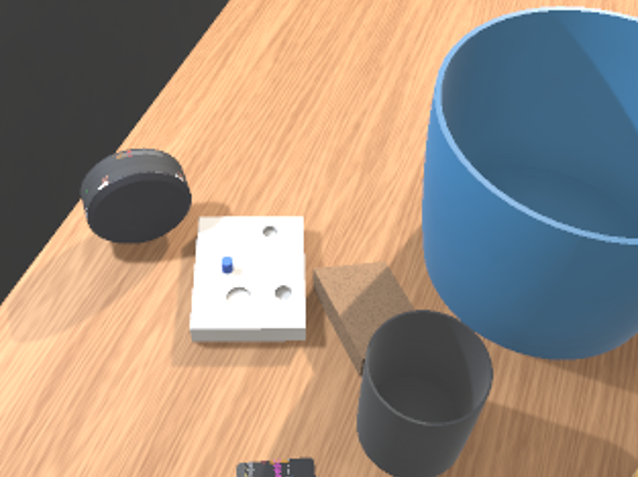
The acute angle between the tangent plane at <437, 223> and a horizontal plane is 84°.
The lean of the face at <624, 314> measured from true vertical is 6°.
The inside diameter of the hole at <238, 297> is 20 mm.
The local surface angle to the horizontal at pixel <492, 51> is 88°.
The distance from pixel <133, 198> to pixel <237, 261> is 96 mm.
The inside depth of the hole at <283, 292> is 7 mm.
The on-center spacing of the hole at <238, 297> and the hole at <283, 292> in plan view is 35 mm.
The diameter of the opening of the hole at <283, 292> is 14 mm.
